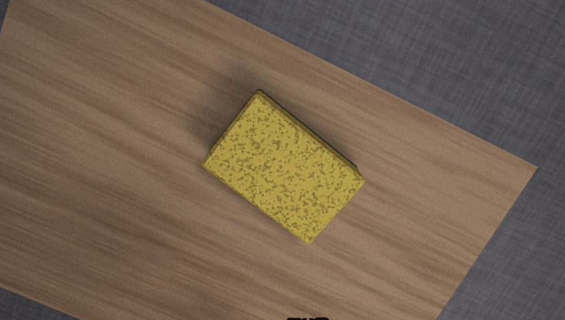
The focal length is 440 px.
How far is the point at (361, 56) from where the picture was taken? Maybe 28.6 cm.
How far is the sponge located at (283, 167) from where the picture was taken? Maybe 27.4 cm.
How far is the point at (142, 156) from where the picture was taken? Maybe 30.5 cm.
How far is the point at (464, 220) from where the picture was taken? Maybe 31.6 cm.
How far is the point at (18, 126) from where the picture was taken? Maybe 29.9 cm.
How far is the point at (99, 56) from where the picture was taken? Maybe 28.6 cm.
